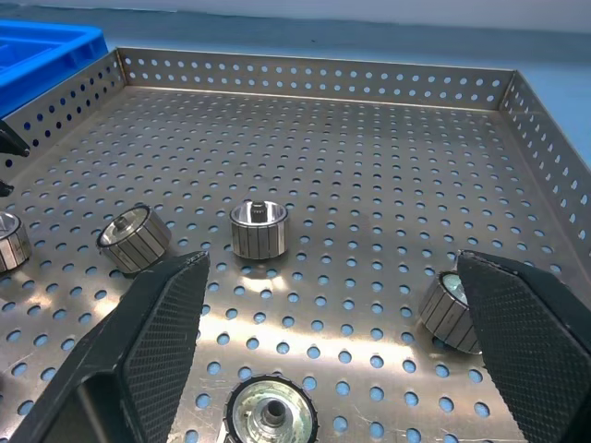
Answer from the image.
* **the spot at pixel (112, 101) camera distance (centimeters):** 40.1
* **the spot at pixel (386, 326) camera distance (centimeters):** 19.9
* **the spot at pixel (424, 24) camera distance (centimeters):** 56.2
